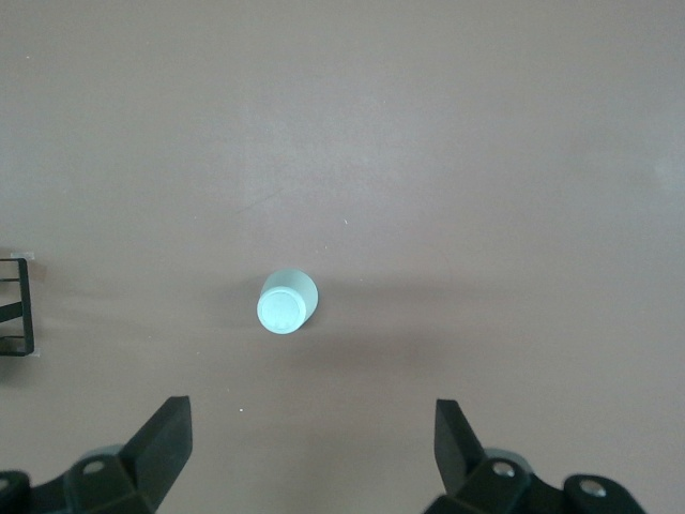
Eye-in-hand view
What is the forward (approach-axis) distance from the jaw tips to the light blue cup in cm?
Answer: 30.7 cm.
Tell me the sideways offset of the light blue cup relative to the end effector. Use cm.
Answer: Left 5.0 cm.
